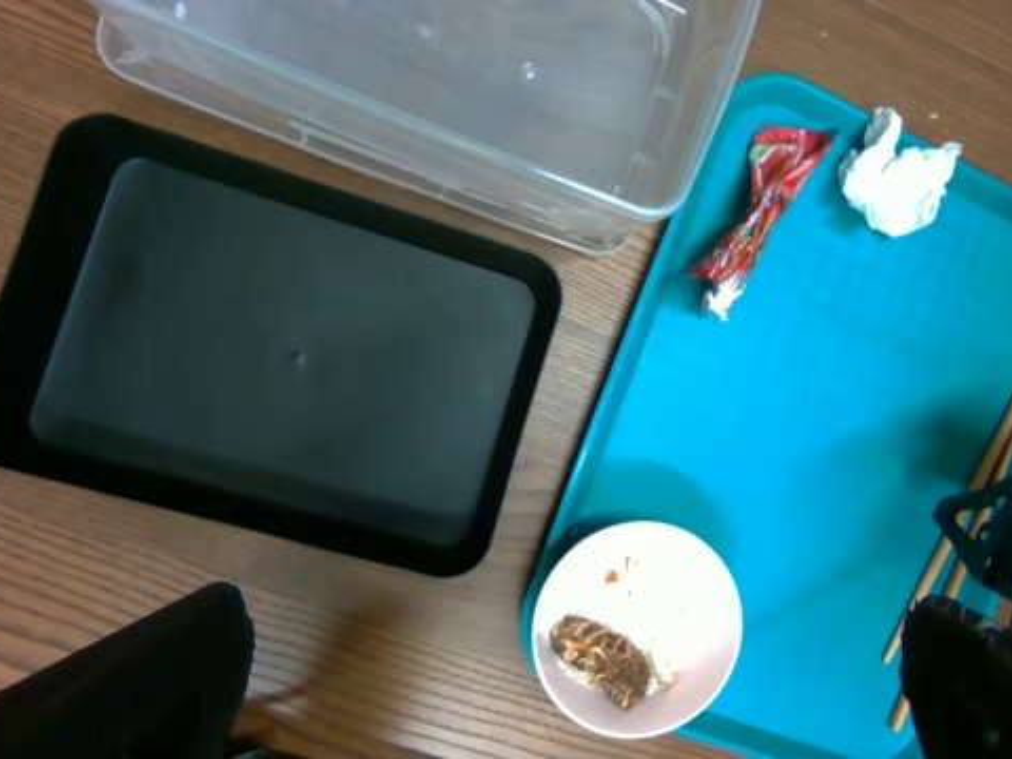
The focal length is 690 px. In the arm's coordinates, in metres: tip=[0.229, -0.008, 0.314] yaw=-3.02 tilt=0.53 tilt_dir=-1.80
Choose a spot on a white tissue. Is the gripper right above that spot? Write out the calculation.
White tissue: pixel (894, 186)
Where the gripper would land: (470, 455)
Gap right in the picture: about 0.260 m
Gap up in the picture: about 0.170 m
Picture right, in the arm's axes = (cos(yaw), sin(yaw)) = (cos(-3.02), sin(-3.02)) = (-0.993, -0.121)
Picture up, in the arm's axes = (-sin(yaw), cos(yaw)) = (0.121, -0.993)
Move = gap right * picture right + gap up * picture up = 0.260 * (-0.993, -0.121) + 0.170 * (0.121, -0.993) = (-0.238, -0.200) m
New position = tip + move = (0.229, -0.008) + (-0.238, -0.200) = (-0.009, -0.208) m
Distance to move = sqrt((-0.238)^2 + (-0.200)^2) = 0.311 m
Lined up (within 0.02 m)? 0.311 >= 0.02, so no
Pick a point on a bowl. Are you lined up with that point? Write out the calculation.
Bowl: pixel (641, 578)
Where the gripper would land: (470, 455)
Gap right in the picture: about 0.102 m
Gap up in the picture: about -0.073 m
Picture right, in the arm's axes = (cos(yaw), sin(yaw)) = (cos(-3.02), sin(-3.02)) = (-0.993, -0.121)
Picture up, in the arm's axes = (-sin(yaw), cos(yaw)) = (0.121, -0.993)
Move = gap right * picture right + gap up * picture up = 0.102 * (-0.993, -0.121) + (-0.073) * (0.121, -0.993) = (-0.110, 0.060) m
New position = tip + move = (0.229, -0.008) + (-0.110, 0.060) = (0.119, 0.052) m
Distance to move = sqrt((-0.110)^2 + 0.060^2) = 0.125 m
Lined up (within 0.02 m)? 0.125 >= 0.02, so no
